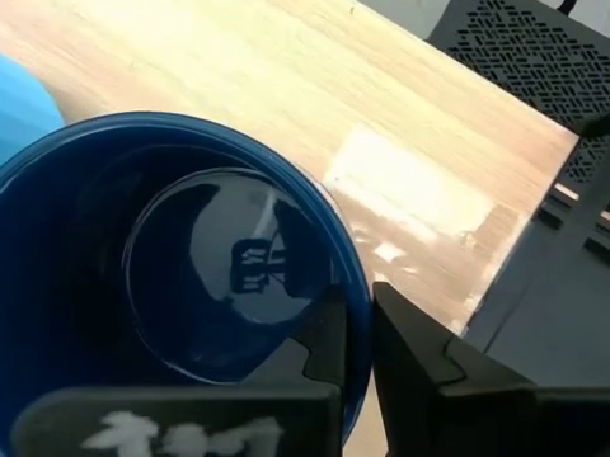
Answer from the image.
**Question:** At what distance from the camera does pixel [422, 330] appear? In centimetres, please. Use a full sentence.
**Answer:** The camera is separated from pixel [422, 330] by 7.5 cm.

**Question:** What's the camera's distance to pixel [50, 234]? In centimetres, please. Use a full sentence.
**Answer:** The estimated depth of pixel [50, 234] from the camera is 12.6 cm.

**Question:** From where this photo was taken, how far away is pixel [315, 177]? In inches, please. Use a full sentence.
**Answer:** Pixel [315, 177] sits 7.7 in from the camera.

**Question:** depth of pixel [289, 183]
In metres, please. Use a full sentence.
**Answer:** The range from the camera to pixel [289, 183] is 0.090 m.

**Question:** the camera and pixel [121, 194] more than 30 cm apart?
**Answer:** no

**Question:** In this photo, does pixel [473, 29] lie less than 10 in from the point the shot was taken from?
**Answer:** no

